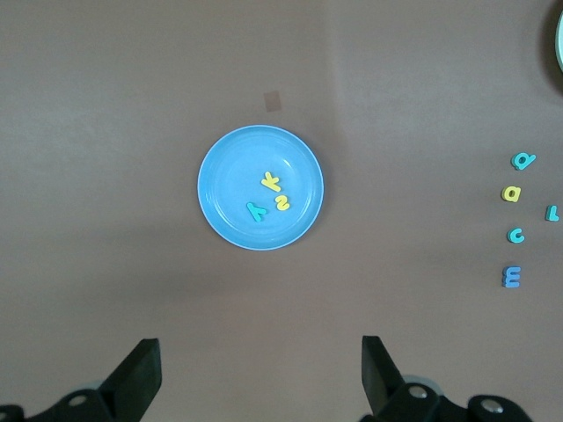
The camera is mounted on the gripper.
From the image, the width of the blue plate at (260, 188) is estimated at 0.20 metres.
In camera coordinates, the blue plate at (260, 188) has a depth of 0.55 metres.
